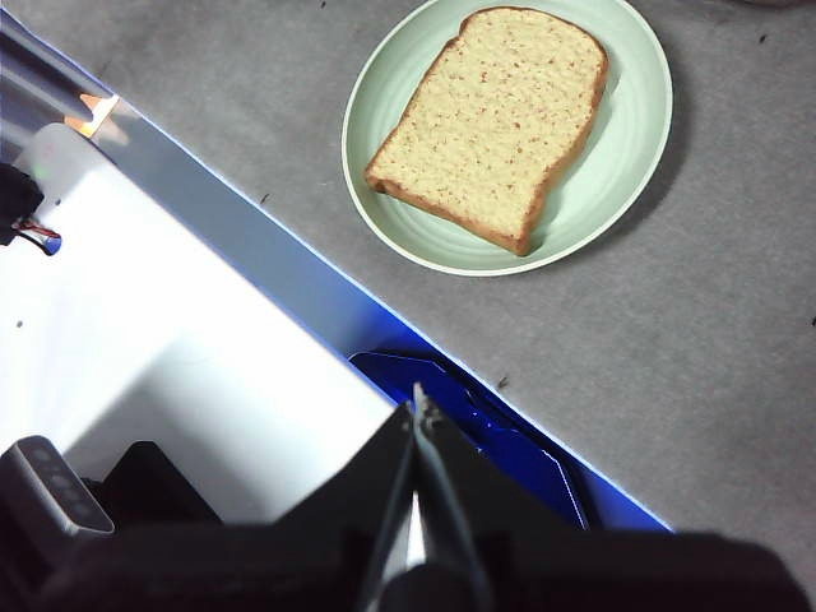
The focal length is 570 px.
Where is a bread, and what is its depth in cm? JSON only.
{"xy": [500, 114], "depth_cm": 35.2}
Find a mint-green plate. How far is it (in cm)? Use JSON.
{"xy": [613, 171], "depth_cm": 33.9}
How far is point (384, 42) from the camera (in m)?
0.39
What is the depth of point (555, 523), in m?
0.08
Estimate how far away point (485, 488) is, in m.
0.09
